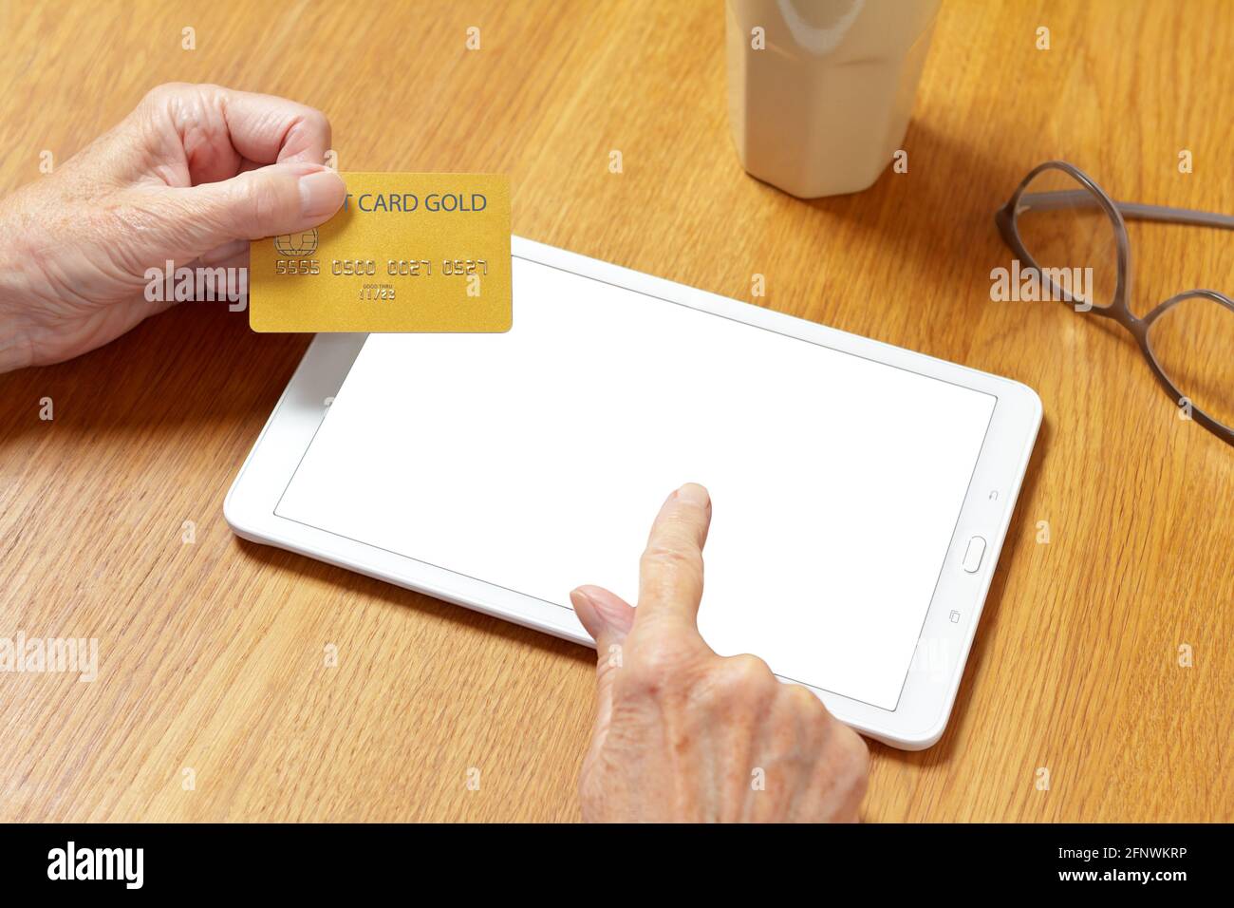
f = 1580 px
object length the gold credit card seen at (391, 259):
0.087 metres
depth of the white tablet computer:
0.541 metres
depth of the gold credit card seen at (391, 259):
0.517 metres
